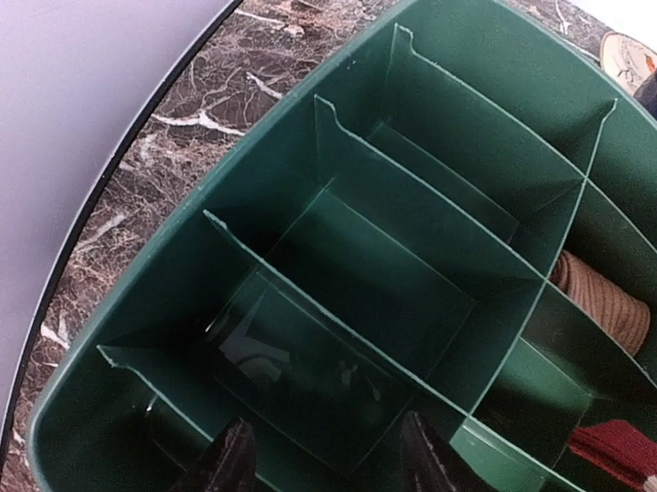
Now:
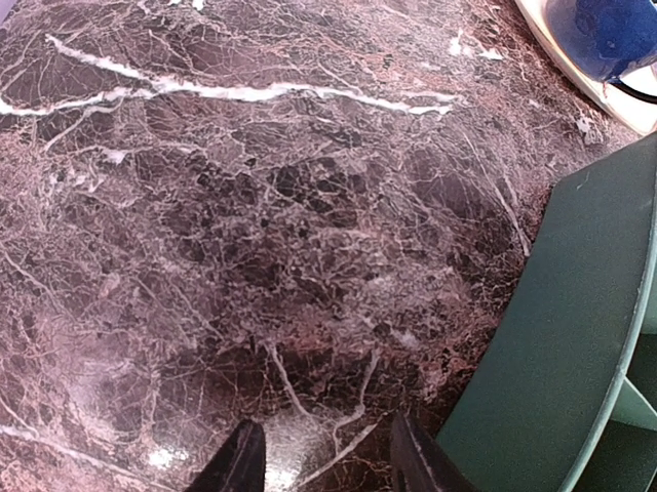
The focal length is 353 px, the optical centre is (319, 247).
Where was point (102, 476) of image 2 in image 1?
hidden
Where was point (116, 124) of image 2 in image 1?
hidden
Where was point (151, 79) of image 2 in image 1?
hidden
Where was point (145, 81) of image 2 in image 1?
hidden
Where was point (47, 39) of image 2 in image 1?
[249, 77]
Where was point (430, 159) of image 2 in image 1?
hidden
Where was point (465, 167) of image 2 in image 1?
hidden
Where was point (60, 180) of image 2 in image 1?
hidden
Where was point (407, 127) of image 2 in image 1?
hidden
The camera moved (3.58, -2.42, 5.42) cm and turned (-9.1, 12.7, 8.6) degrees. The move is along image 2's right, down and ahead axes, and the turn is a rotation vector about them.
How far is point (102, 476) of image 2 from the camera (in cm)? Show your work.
Match in image 1: hidden, so can't triangulate
Depth ≈ 11.3 cm
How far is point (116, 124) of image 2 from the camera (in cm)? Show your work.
Match in image 1: hidden, so can't triangulate
Depth ≈ 13.4 cm
